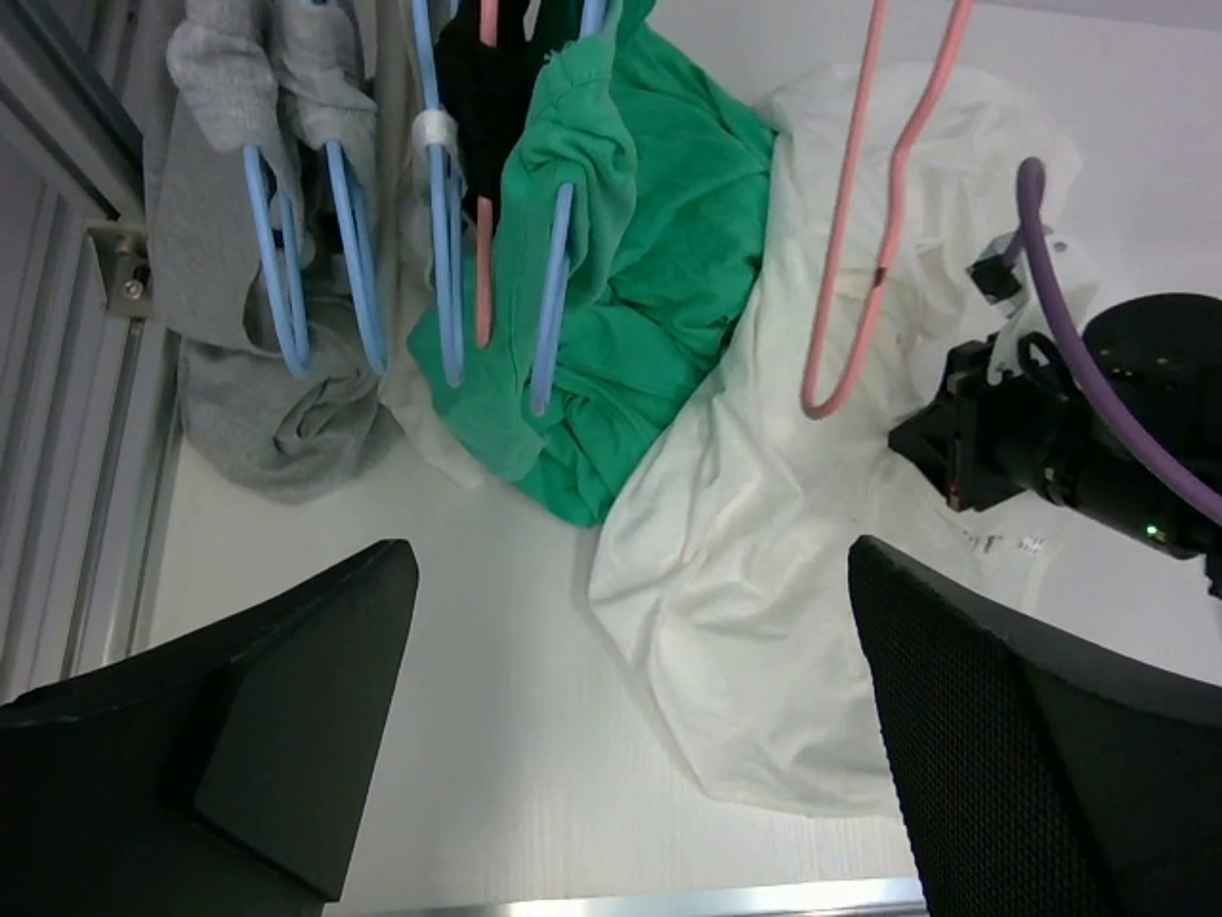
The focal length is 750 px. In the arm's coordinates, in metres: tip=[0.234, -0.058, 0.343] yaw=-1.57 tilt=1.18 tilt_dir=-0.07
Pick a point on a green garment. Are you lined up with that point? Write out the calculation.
Green garment: pixel (669, 161)
Where the gripper would land if lowered vertically: (548, 648)
Error right in the image: about 0.068 m
Error up in the image: about 0.313 m
Image right, in the arm's axes = (cos(yaw), sin(yaw)) = (cos(-1.57), sin(-1.57)) = (0.001, -1.000)
Image up, in the arm's axes = (-sin(yaw), cos(yaw)) = (1.000, 0.001)
Move = error right * image right + error up * image up = 0.068 * (0.001, -1.000) + 0.313 * (1.000, 0.001) = (0.313, -0.068) m
Goal = tip + move = (0.234, -0.058) + (0.313, -0.068) = (0.547, -0.126) m
Distance to move = sqrt(0.313^2 + (-0.068)^2) = 0.320 m
Lined up (within 0.02 m)? 0.320 >= 0.02, so no
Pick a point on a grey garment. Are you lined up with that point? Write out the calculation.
Grey garment: pixel (316, 46)
Where the gripper would land if lowered vertically: (548, 648)
Error right in the image: about -0.075 m
Error up in the image: about 0.123 m
Image right, in the arm's axes = (cos(yaw), sin(yaw)) = (cos(-1.57), sin(-1.57)) = (0.001, -1.000)
Image up, in the arm's axes = (-sin(yaw), cos(yaw)) = (1.000, 0.001)
Move = error right * image right + error up * image up = -0.075 * (0.001, -1.000) + 0.123 * (1.000, 0.001) = (0.123, 0.075) m
Goal = tip + move = (0.234, -0.058) + (0.123, 0.075) = (0.357, 0.017) m
Distance to move = sqrt(0.123^2 + 0.075^2) = 0.144 m
Lined up (within 0.02 m)? 0.144 >= 0.02, so no
